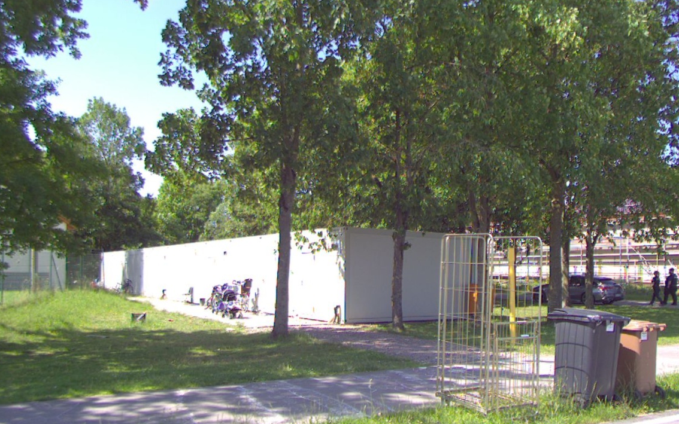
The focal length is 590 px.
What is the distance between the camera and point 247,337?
1301cm

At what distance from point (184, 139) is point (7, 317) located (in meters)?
6.93

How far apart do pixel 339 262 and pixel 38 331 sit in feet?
27.8

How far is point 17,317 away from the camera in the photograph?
16.0 meters

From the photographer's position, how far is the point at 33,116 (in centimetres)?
1372

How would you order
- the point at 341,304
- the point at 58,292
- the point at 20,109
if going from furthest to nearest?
the point at 58,292 > the point at 341,304 > the point at 20,109

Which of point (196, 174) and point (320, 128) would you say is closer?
point (320, 128)

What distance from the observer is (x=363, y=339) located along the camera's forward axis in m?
11.7

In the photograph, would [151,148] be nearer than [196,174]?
Yes

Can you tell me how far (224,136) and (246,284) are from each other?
9.63 metres

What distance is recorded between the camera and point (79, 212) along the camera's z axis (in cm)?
1236

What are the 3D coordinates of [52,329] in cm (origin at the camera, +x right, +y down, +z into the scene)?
(-757, 298, 1538)

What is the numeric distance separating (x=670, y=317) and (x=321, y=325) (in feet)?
38.2

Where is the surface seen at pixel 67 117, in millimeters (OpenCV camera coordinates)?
(-6588, -2176, 14533)

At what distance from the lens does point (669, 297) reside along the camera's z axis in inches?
1103

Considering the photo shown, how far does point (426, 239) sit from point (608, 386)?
13.8m

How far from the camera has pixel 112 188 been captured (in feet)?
185

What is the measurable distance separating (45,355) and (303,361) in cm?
518

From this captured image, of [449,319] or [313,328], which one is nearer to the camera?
[313,328]

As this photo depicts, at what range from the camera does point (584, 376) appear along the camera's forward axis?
617 centimetres

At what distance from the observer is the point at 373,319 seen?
718 inches

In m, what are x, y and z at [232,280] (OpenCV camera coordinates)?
(-4.56, 2.78, 24.80)

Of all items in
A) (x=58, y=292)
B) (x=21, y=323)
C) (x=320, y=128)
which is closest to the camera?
(x=320, y=128)
